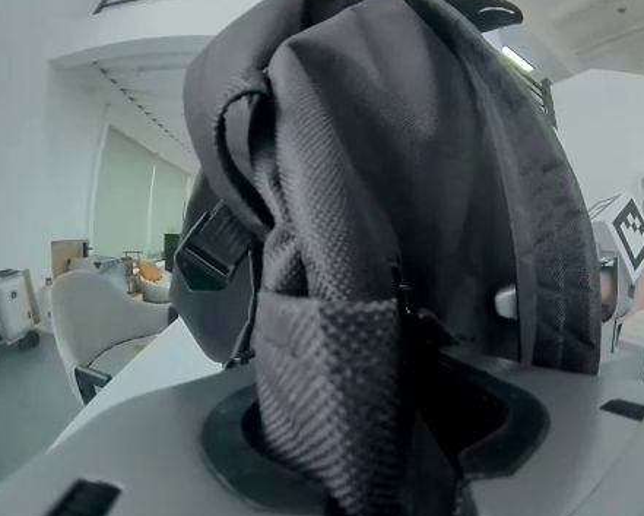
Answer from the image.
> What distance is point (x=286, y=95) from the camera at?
7cm
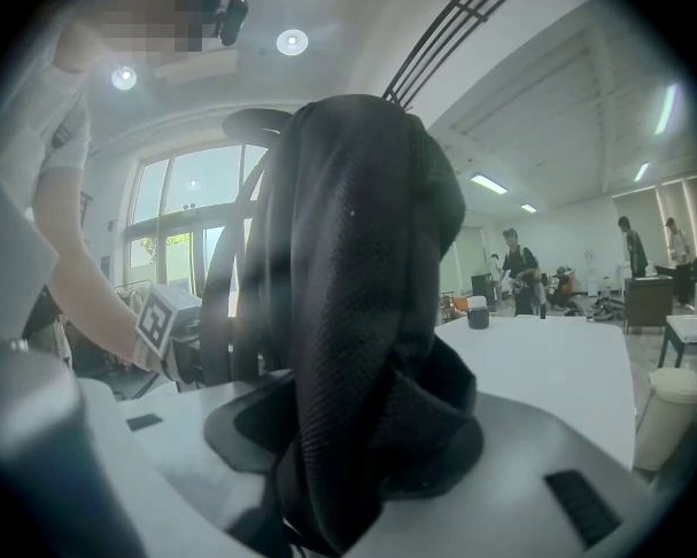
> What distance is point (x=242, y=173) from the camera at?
276cm
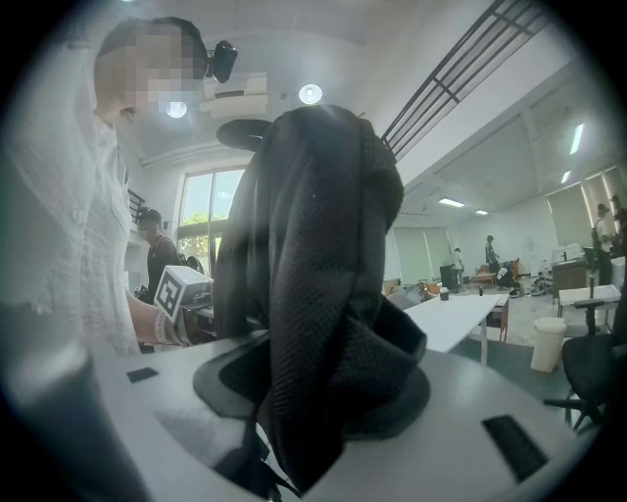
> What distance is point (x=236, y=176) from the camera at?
370cm
